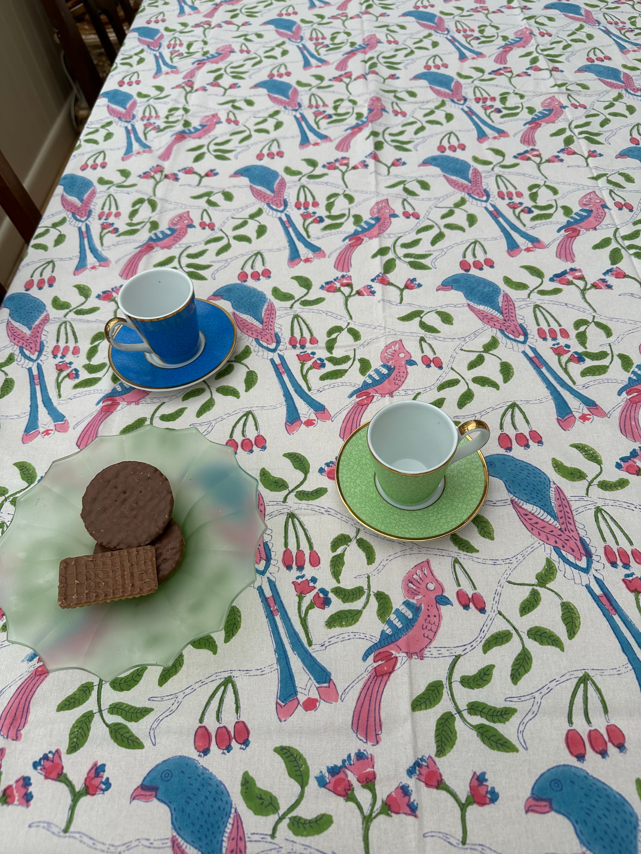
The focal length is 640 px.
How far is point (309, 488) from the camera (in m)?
0.507
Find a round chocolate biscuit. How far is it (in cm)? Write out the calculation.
Pixel: (127, 505)
Endpoints: (86, 528), (168, 481)
Size in the image = √((168 − 86)² + (528 − 481)²) = 95 px
Actual size ≈ 6.5 cm
Depth = focal length × actual size / size in the image = 640 × 6.5 / 95 = 43.8 cm
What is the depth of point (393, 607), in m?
0.451
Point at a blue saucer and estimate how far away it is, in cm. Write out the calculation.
Pixel: (184, 374)
Endpoints: (117, 375), (235, 332)
Size in the image = √((235 − 117)² + (375 − 332)²) = 126 px
Actual size ≈ 11.1 cm
Depth = focal length × actual size / size in the image = 640 × 11.1 / 126 = 56.4 cm
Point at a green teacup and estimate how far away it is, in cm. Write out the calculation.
Pixel: (418, 451)
Endpoints: (376, 483), (483, 421)
Size in the image = √((483 − 376)² + (483 − 421)²) = 124 px
Actual size ≈ 9.0 cm
Depth = focal length × actual size / size in the image = 640 × 9.0 / 124 = 46.5 cm
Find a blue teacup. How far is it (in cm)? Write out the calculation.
Pixel: (160, 318)
Endpoints: (138, 273), (182, 365)
Size in the image = √((182 − 138)² + (365 − 273)²) = 102 px
Actual size ≈ 8.7 cm
Depth = focal length × actual size / size in the image = 640 × 8.7 / 102 = 54.6 cm
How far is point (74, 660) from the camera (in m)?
0.393
